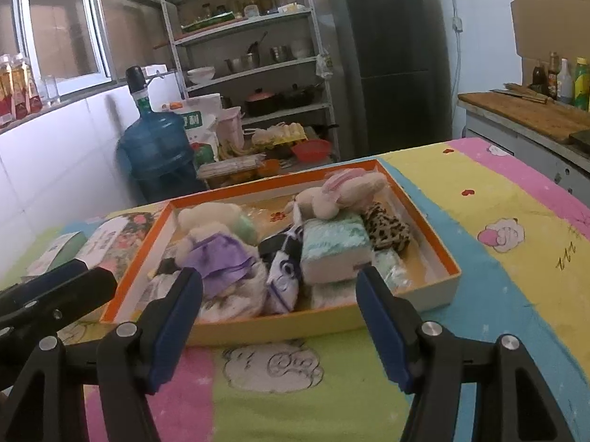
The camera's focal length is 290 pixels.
If the camera pans right, will the orange-rimmed tray near (435, 246) drift toward the middle of the frame?
A. yes
B. no
A.
If the pink bow near (338, 179) is towed to the left on screen, is it being pulled toward the purple dress near (214, 242)?
A. yes
B. no
A.
If a box is put right beside the purple dress near (214, 242) on its right-hand side in the picture, is it horizontally closer to the mint tissue pack near (331, 242) than the purple dress near (214, 242) is?
A. no
B. yes
B.
Would a gripper starting at the left edge of the image have less or more risk of hitting the orange-rimmed tray near (435, 246) than one at the right edge?
A. less
B. more
A.
